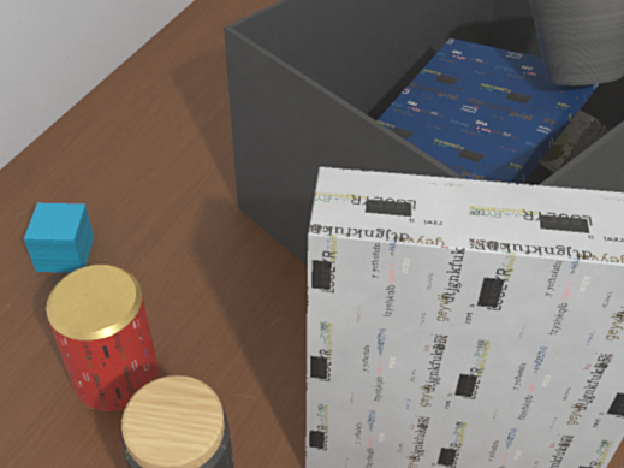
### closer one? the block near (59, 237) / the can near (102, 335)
The can

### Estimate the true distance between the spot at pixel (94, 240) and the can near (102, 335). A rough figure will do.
~9 inches

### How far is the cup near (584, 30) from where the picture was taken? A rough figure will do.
~26 inches

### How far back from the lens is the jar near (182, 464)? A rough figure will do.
~19 inches

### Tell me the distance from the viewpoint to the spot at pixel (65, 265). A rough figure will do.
~30 inches

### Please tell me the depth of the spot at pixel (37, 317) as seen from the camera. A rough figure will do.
~29 inches

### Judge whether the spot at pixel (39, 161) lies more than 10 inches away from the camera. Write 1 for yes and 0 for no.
1

